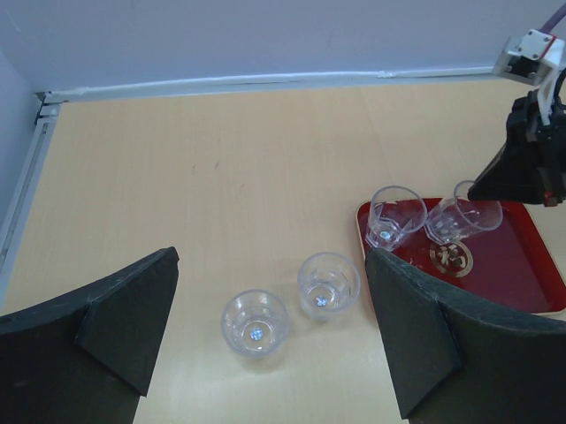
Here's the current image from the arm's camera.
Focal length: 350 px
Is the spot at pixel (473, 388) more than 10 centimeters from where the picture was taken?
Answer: no
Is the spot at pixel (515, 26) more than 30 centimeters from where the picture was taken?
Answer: yes
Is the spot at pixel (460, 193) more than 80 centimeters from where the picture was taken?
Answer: no
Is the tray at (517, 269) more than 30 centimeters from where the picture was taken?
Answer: yes
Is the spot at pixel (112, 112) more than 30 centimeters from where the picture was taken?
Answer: yes
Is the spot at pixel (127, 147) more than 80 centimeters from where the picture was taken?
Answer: no
